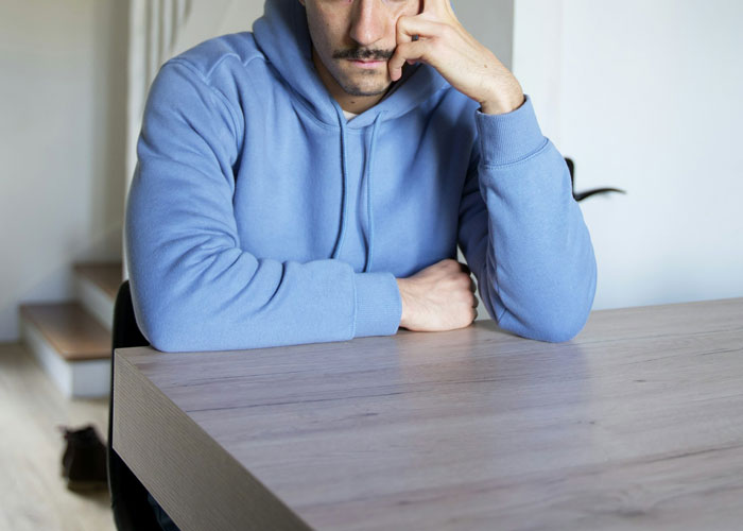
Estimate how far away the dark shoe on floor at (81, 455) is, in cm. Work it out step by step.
Edges: (87, 424), (87, 494)
True span: about 20.0 cm
Apparent span = 494 - 424 = 70 px
Focal length: about 840 px
Distance from the camera = focal length * true span / apparent span = 840 * 20.0 / 70 = 240.0 cm
